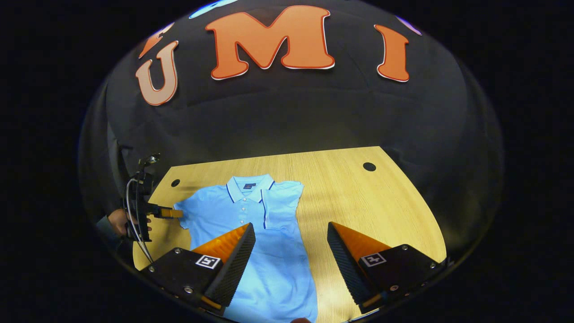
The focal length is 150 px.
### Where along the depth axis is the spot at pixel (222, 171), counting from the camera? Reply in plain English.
The range from the camera to the spot at pixel (222, 171) is 54.7 cm.

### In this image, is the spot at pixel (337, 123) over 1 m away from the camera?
no

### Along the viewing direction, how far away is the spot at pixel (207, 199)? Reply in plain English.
The distance from the camera to the spot at pixel (207, 199) is 41.9 cm.

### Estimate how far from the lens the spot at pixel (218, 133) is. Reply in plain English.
From where the picture was taken, the spot at pixel (218, 133) is about 49.4 cm away.

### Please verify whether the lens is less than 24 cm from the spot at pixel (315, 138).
no

